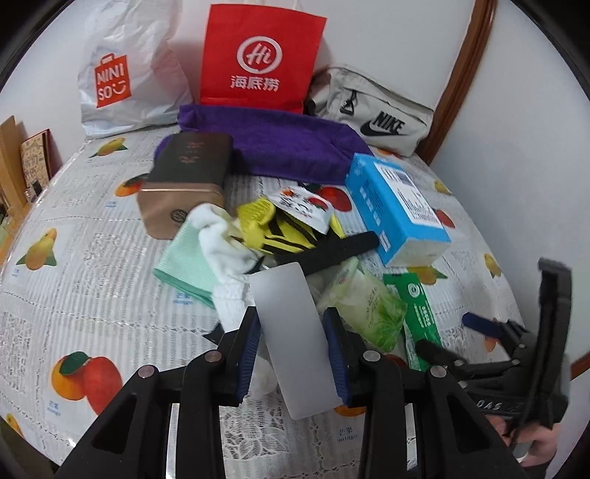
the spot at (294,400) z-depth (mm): 98
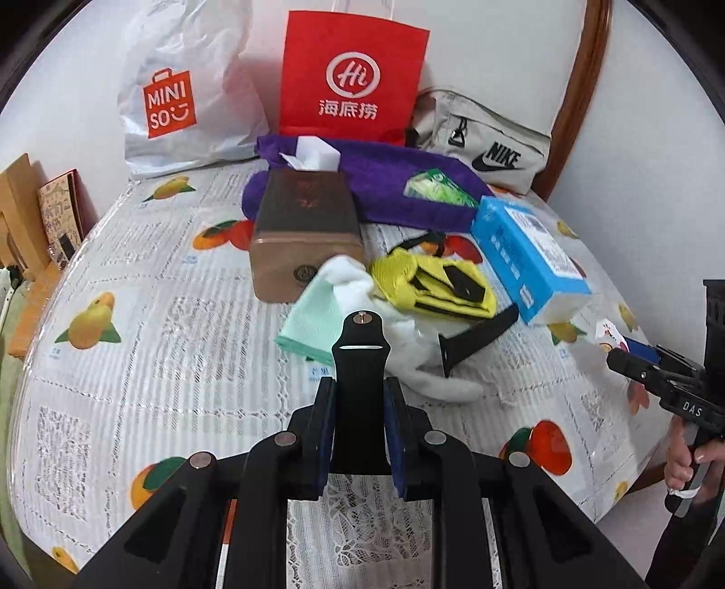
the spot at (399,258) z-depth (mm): 204
